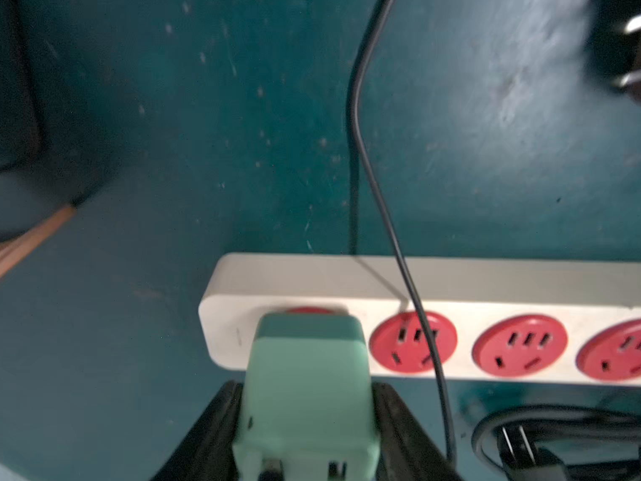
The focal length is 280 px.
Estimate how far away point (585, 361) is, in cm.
12.2
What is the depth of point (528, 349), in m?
0.119
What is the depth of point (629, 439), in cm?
17.5
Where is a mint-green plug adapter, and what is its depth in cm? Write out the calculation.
Position in the image: (306, 425)
Edges: (242, 400), (373, 403)
Size in pixels = sqrt((373 - 242)^2 + (403 - 400)^2) = 131 px
True size: about 3.9 cm
Distance from the camera = focal length * true size / size in pixels = 280 * 3.9 / 131 = 8.3 cm
